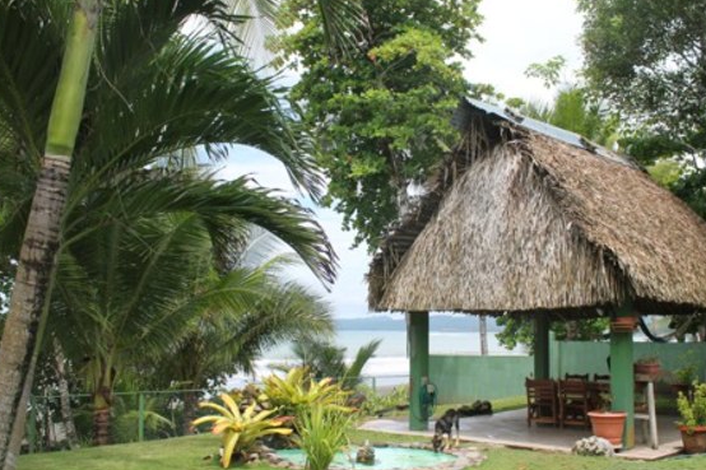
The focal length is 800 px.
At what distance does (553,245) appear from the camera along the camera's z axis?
405 inches

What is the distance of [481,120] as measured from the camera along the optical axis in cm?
1206

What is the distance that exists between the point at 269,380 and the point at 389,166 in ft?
33.7

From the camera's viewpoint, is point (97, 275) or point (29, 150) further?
point (97, 275)

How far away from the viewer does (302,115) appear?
17.5 ft

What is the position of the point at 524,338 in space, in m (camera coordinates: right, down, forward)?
(4.69, 2.82, 21.96)

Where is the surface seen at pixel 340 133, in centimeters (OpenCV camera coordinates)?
(-28, -241, 1896)

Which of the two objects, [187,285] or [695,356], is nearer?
[187,285]

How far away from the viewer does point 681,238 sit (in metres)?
12.2

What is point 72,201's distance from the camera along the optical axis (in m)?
4.74

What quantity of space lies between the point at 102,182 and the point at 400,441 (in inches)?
278

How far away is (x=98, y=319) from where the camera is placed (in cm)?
987

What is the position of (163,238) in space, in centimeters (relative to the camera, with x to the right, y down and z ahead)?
(-236, 5, 1004)

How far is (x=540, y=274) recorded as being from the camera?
10265 millimetres

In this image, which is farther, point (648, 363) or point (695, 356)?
point (695, 356)

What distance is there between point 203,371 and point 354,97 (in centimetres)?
734

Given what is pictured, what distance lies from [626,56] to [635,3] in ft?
3.56

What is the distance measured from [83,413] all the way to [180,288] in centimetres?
369

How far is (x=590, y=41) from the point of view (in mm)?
15217

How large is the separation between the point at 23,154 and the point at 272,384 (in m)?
5.42

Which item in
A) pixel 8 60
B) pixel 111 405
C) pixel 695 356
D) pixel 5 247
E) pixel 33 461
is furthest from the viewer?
pixel 695 356

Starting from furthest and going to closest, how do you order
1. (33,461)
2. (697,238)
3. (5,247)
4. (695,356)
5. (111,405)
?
1. (695,356)
2. (697,238)
3. (111,405)
4. (33,461)
5. (5,247)

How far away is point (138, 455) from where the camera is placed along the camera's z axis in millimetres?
9492
